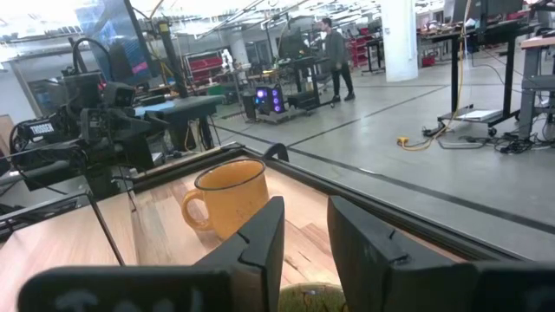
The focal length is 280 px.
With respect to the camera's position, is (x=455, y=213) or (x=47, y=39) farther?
(x=47, y=39)

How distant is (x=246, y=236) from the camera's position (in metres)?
0.071

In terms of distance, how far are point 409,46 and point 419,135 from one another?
2645 mm

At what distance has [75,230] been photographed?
0.498 metres

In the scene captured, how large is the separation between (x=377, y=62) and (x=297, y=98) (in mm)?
2083

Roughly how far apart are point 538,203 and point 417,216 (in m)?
1.935

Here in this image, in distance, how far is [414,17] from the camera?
4878mm

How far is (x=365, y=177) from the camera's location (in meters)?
2.495

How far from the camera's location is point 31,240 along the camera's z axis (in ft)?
1.643

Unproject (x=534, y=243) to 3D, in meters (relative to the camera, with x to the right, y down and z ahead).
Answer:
(1.299, 0.437, 1.411)

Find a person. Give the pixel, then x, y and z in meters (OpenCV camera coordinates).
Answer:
(334, 54), at (0.977, -1.805, 4.883)

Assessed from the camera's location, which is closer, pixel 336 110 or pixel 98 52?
pixel 98 52

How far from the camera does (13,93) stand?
13.127ft

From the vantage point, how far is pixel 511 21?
2.409 meters

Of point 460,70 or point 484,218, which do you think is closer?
point 484,218

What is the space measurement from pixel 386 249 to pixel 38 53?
17.931 ft

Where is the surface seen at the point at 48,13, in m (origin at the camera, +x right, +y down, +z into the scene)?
(-3.199, -2.017, 3.887)

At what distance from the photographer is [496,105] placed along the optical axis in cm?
312.5
